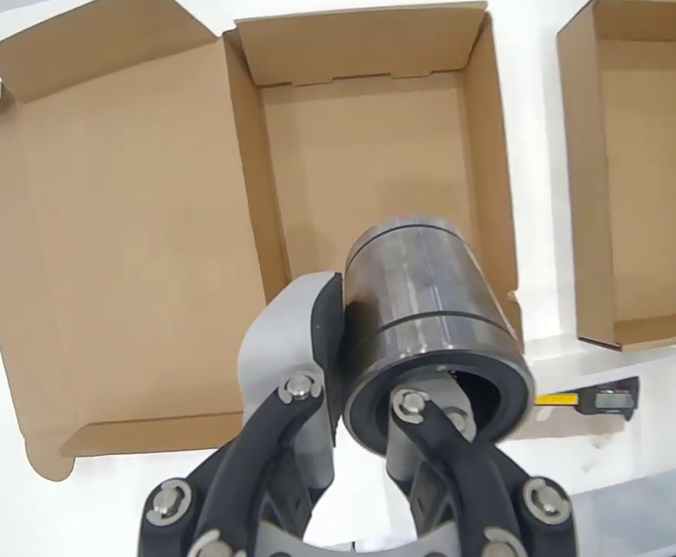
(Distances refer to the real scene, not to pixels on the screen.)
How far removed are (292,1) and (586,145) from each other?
0.310 meters

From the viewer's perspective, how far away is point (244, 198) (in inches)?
12.21

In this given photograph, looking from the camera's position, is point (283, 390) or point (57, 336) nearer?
point (283, 390)

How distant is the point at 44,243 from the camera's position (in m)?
0.351

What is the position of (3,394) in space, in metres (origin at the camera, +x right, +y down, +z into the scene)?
(-0.344, 0.118, 0.381)

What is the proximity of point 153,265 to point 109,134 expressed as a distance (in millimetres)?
115

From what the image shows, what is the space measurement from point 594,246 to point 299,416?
36.2cm

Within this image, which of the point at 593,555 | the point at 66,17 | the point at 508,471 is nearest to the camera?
the point at 508,471

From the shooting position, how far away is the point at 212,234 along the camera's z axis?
317 mm

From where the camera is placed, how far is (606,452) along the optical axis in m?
0.383

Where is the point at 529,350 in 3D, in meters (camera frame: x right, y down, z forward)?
(0.205, 0.077, 0.379)

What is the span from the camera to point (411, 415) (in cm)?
8.9

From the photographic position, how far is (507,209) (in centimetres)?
31.3

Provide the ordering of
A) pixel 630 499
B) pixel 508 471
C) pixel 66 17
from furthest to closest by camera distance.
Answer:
pixel 630 499, pixel 66 17, pixel 508 471

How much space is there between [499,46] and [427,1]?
0.084m

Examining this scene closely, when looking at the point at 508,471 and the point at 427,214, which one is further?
the point at 427,214

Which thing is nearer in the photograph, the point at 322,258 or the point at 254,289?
the point at 254,289

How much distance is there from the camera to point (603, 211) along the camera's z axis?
0.320 m

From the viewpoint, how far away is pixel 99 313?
34.1 centimetres

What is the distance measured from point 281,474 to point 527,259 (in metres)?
0.371

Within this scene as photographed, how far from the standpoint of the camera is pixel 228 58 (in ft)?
1.027

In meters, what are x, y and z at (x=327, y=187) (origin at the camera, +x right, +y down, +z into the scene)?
(-0.010, -0.088, 0.375)

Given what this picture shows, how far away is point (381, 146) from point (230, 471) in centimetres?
34.9
